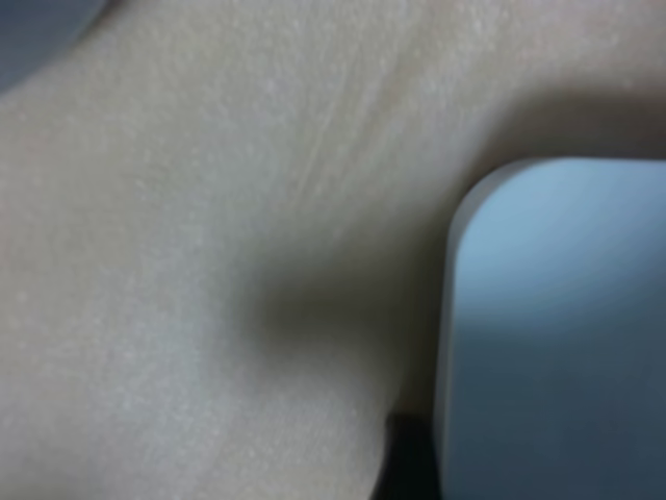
Q: In this picture, how far from the camera is the case at (562, 333), in millimetres? Tell me briefly.
A: Its depth is about 94 mm.
Q: In this picture, how far from the camera is the point at (249, 173), in millimetres? Tell me briefly.
A: Its depth is about 108 mm.
Q: In this picture, how far from the camera is the point at (53, 328), in millimetres? Tell me briefly.
A: Its depth is about 117 mm.
